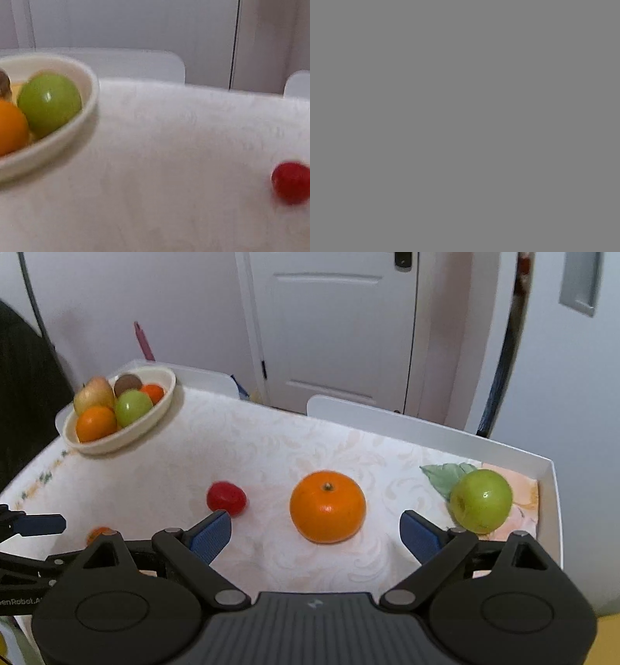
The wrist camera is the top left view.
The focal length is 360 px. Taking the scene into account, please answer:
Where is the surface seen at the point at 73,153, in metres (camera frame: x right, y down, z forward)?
(-0.067, 0.022, 0.294)

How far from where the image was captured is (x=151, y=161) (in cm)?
28.4

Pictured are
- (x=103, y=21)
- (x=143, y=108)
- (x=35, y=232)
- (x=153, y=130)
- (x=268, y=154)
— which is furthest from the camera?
(x=103, y=21)

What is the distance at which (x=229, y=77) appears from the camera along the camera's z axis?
1.316m

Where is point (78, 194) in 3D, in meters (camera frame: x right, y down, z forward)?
(-0.056, 0.049, 0.255)

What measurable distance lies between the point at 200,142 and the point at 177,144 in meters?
0.020

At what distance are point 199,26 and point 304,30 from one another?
365mm

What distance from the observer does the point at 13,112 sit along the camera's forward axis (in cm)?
24.9

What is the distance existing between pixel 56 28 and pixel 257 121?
115.3cm

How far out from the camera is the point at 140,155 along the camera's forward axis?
0.954 feet

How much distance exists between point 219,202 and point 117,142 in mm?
104

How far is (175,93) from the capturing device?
37.2 centimetres

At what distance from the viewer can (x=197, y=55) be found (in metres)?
1.287

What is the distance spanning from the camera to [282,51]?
3.987 ft

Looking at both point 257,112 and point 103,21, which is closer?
point 257,112

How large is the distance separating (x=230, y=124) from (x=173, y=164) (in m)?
0.079

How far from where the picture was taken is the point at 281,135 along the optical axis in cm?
31.6

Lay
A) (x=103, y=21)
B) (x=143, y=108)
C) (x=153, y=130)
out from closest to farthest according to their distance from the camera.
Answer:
1. (x=153, y=130)
2. (x=143, y=108)
3. (x=103, y=21)

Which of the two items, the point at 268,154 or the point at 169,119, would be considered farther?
the point at 169,119

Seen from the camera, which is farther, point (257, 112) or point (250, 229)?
point (257, 112)

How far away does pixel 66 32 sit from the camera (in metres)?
1.321

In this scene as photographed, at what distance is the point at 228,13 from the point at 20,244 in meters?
1.121

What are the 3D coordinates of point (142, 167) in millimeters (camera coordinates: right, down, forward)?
(-10, 32, 278)
